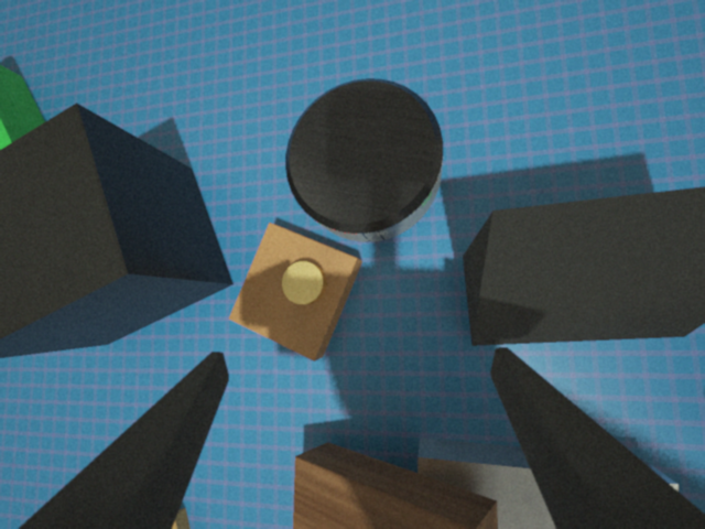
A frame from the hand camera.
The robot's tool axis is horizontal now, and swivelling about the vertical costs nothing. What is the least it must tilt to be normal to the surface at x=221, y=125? Roughly 90 deg
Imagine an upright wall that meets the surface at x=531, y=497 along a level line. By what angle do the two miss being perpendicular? Roughly 0 deg
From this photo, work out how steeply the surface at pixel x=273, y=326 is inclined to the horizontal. Roughly 0 deg
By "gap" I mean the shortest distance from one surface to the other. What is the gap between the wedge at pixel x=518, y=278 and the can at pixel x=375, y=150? Roughly 31mm
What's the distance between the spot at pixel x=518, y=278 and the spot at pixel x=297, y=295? Roughly 110mm
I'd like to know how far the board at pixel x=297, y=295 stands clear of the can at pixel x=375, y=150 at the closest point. Roughly 8mm
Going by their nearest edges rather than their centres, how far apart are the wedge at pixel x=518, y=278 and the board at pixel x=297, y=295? Roughly 57mm
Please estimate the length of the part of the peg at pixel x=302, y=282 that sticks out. Roughly 8mm
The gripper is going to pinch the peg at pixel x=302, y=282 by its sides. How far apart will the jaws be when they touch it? Roughly 23mm
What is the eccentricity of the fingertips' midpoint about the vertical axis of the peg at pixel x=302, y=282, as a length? Roughly 54mm
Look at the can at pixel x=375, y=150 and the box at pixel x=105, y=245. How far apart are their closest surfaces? Roughly 65mm
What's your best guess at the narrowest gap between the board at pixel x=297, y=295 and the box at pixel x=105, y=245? Roughly 14mm
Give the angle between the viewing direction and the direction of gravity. Roughly 14 deg
